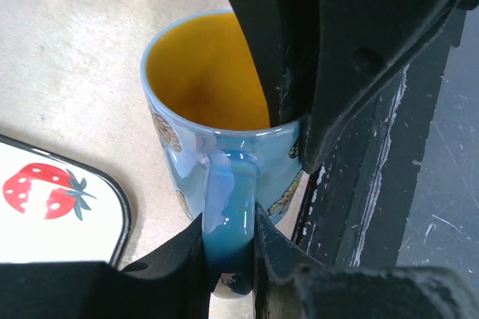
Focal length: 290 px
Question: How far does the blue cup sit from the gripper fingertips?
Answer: 4.9cm.

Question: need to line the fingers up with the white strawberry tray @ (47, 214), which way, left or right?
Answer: Left.

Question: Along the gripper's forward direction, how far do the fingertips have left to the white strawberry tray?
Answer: 3.9cm.

